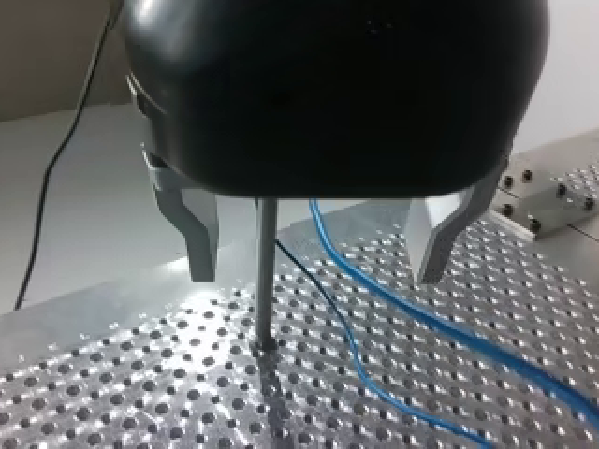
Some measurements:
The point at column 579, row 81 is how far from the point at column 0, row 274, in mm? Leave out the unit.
1408
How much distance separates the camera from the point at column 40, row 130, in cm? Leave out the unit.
224.5
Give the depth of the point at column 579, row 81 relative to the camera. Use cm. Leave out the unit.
103.5
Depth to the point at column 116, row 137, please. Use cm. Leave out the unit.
222.7
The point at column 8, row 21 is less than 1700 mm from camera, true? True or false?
false
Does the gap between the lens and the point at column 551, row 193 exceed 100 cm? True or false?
false
